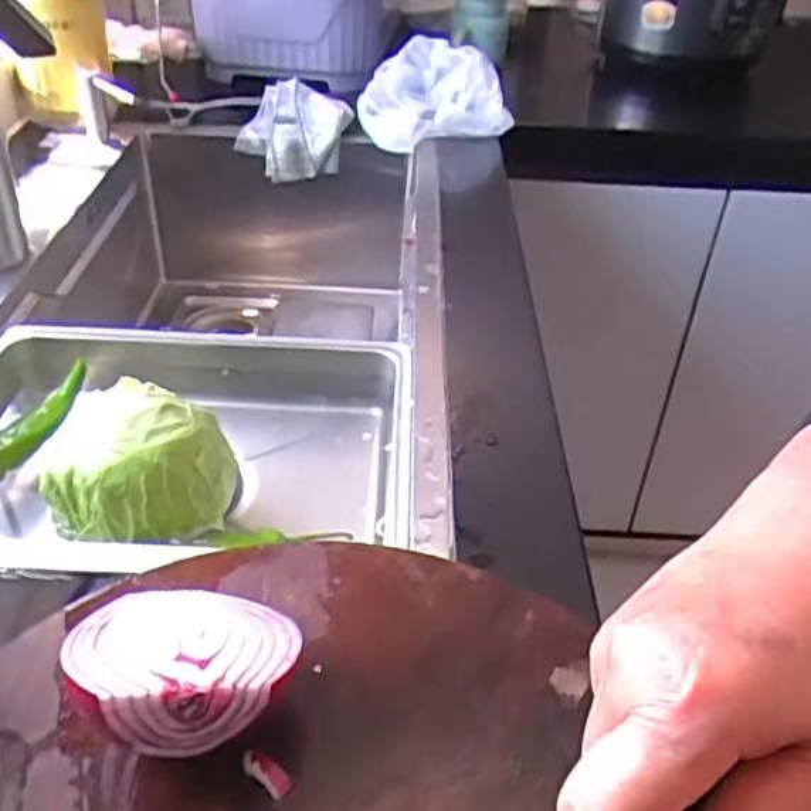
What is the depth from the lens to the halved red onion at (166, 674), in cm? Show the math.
Edge pixels: (59, 652), (301, 652)
Real size across the view ≈ 10.0 cm
Size in pixels = 301 - 59 = 242 px
Focal length ≈ 840 px
Depth = focal length * real size / size in pixels = 840 * 10.0 / 242 = 34.7 cm
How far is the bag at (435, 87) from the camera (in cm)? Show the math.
Edge pixels: (356, 113), (511, 113)
Real size across the view ≈ 20.9 cm
Size in pixels = 511 - 356 = 155 px
Depth = focal length * real size / size in pixels = 840 * 20.9 / 155 = 113.3 cm
